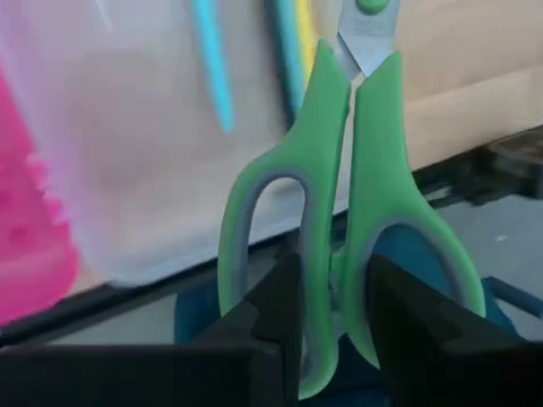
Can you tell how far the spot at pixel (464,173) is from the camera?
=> Roughly 9.4 inches.
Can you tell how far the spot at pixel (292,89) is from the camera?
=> Roughly 7.2 inches.
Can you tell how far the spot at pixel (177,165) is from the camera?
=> Roughly 7.1 inches.
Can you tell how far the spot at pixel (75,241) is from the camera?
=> Roughly 6.7 inches.
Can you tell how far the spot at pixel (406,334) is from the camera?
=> Roughly 2.8 inches.
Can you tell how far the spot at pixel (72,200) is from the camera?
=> Roughly 6.6 inches.
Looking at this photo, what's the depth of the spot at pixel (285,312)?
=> Somewhere near 2.8 inches.
